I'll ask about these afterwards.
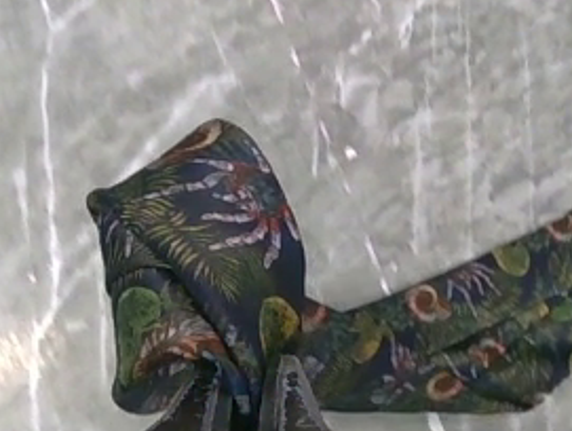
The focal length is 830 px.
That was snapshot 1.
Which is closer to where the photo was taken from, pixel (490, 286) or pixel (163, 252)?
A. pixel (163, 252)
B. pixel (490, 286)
A. pixel (163, 252)
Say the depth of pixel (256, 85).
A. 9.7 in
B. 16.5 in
B. 16.5 in
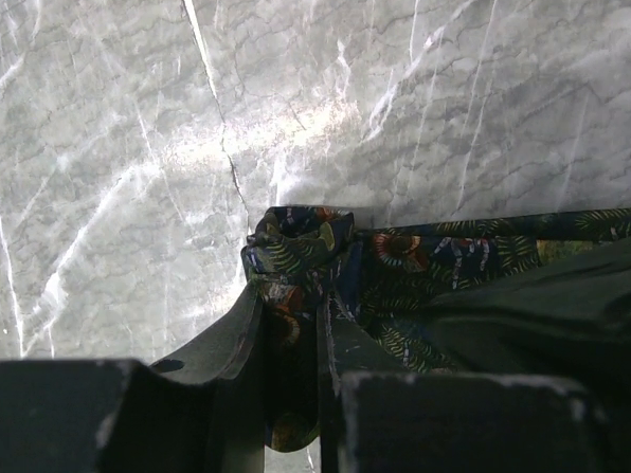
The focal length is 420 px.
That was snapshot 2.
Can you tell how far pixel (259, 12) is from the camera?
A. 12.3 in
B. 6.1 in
B. 6.1 in
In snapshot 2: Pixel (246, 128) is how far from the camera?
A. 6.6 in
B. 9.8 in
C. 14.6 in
A. 6.6 in
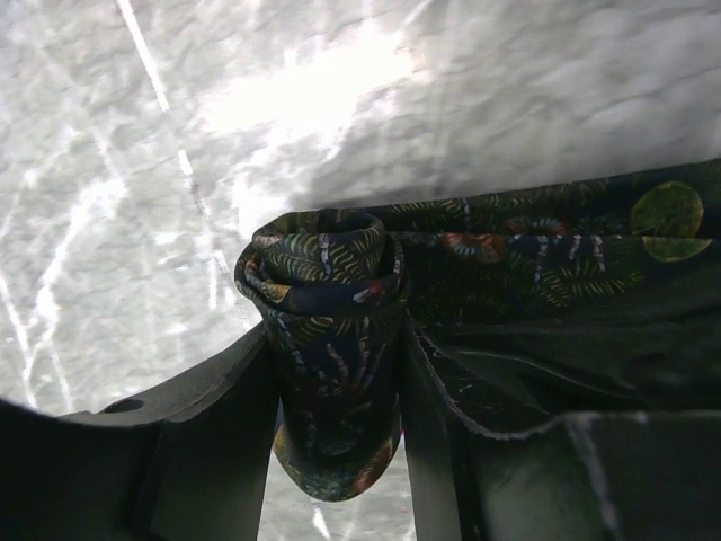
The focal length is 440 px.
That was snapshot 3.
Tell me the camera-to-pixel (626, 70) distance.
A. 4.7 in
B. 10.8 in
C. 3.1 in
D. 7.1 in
A. 4.7 in
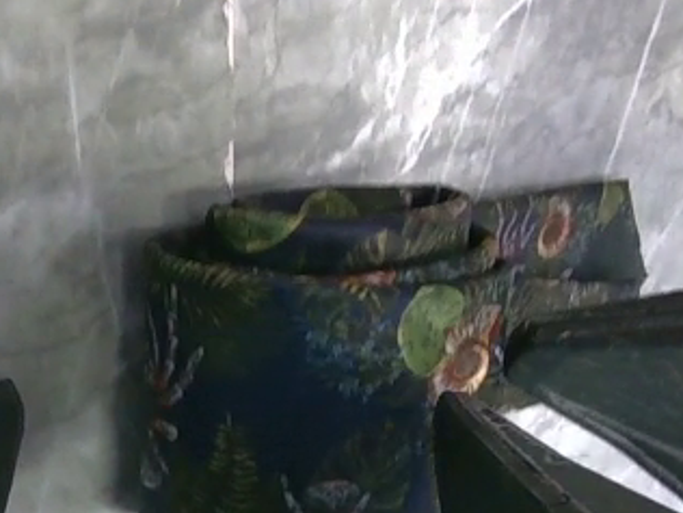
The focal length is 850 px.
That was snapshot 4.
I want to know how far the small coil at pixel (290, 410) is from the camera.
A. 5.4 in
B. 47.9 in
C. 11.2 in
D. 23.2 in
A. 5.4 in
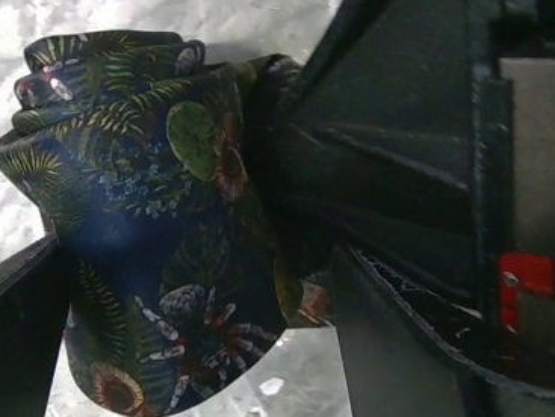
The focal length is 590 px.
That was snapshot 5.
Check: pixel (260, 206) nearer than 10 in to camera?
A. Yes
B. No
A. Yes
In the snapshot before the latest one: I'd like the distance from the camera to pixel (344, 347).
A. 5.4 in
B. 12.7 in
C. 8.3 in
A. 5.4 in
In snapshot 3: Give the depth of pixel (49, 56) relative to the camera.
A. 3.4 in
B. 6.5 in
B. 6.5 in
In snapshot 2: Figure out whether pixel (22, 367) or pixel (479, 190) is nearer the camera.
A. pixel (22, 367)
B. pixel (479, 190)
A. pixel (22, 367)
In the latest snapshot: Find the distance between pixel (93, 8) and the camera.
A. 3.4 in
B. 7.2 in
B. 7.2 in
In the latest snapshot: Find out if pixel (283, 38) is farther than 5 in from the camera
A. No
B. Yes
B. Yes
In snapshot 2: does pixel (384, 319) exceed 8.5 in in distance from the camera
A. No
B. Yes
A. No
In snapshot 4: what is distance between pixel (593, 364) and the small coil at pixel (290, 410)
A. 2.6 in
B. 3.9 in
A. 2.6 in
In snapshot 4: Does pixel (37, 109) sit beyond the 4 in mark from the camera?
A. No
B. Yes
B. Yes
